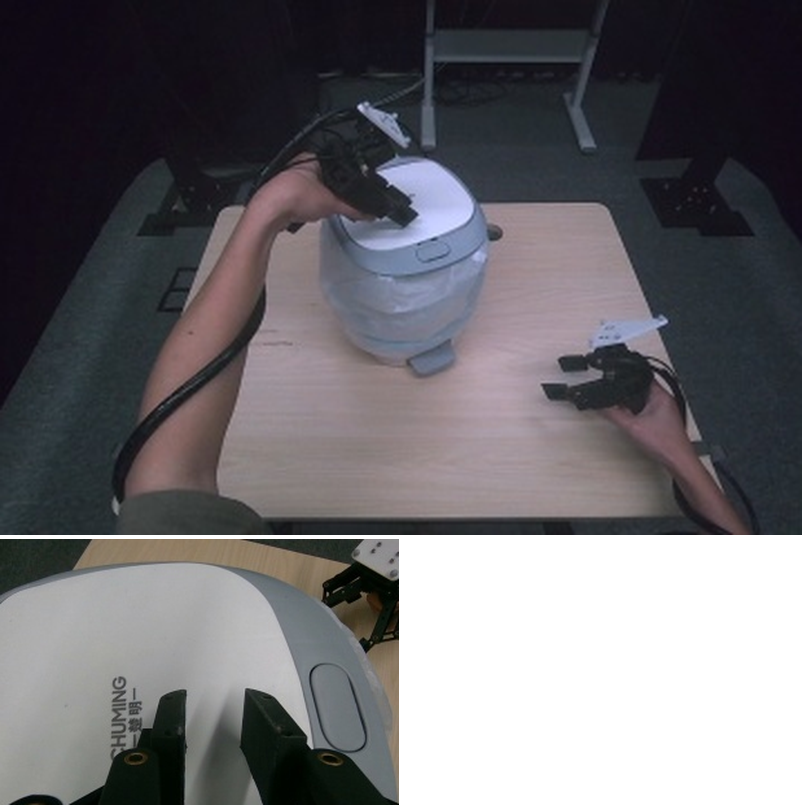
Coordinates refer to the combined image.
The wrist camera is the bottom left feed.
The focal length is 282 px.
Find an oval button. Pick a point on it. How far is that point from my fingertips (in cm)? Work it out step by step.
Where the fingertips would meet: at (214, 713), depth ~ 11.4 cm
Oval button: at (336, 703), depth ~ 12.5 cm
Ahead = object depth - fingertip depth = 12.5 - 11.4 = 1.1 cm
Right of the fingertips ~ 5.5 cm
Down from the fingertips ~ -0.4 cm
Total distance = sqrt(ahead**2 + right**2 + down**2) = sqrt(1.1**2 + 5.5**2 + (-0.4)**2) = 5.6 cm
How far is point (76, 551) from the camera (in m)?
1.384
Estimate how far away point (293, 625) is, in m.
0.140
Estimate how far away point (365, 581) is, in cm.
33.7
